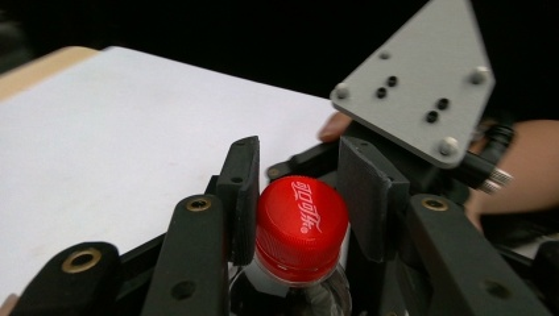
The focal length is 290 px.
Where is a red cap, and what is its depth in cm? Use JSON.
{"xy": [301, 220], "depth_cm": 9.5}
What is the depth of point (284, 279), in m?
0.100
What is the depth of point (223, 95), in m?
0.489
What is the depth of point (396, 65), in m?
0.117
